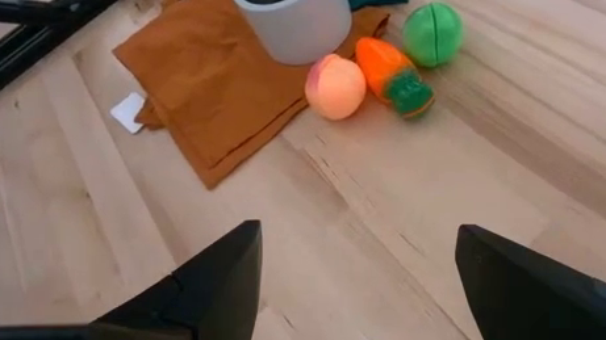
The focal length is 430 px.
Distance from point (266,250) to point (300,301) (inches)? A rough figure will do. Around 2 inches.
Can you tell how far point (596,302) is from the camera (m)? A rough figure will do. Estimated at 0.07 metres.
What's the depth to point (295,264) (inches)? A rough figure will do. 13 inches or so.
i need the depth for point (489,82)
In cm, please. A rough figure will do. It's 34 centimetres away.
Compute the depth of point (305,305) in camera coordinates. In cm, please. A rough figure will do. That's 30 centimetres.
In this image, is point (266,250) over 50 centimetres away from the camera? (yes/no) no
